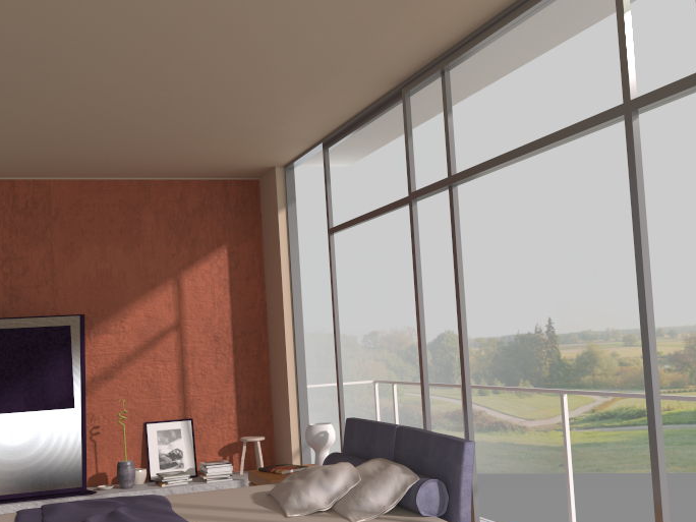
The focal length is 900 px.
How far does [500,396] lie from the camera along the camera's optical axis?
2451 centimetres

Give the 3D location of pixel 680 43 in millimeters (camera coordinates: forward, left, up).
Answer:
(23673, -8442, 5527)

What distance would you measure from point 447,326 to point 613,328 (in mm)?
4354

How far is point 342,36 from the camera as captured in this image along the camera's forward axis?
506 cm

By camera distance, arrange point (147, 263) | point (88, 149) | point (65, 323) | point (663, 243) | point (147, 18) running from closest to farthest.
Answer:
point (147, 18), point (88, 149), point (65, 323), point (147, 263), point (663, 243)

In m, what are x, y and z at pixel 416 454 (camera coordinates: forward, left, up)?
(4.96, -0.38, -1.07)

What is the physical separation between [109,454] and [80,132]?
3.15m

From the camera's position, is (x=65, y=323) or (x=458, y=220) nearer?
(x=458, y=220)

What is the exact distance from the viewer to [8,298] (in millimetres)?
8093

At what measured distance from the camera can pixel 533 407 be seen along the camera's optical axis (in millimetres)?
24205

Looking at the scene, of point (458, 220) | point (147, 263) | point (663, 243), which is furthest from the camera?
point (663, 243)

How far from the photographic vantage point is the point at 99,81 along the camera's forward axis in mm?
5554

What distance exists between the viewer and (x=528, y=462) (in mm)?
24159

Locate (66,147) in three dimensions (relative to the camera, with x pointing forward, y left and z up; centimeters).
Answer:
(718, 225, 91)

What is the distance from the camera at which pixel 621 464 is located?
23407mm

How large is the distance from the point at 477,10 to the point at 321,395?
22005 millimetres

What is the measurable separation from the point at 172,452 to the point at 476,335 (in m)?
17.2

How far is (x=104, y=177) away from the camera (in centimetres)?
851

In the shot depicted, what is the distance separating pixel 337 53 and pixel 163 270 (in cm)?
392

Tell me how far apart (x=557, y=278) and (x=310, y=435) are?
62.2 ft

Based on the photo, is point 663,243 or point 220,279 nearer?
point 220,279

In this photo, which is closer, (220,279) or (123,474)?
(123,474)

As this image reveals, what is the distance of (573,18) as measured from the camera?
199 inches
